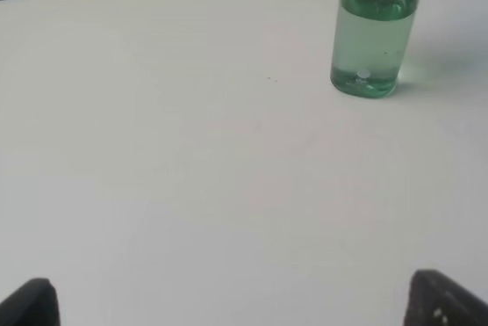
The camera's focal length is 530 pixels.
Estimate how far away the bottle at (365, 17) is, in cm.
46.0
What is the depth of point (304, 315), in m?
0.395
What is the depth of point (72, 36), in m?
0.599
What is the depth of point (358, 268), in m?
0.417
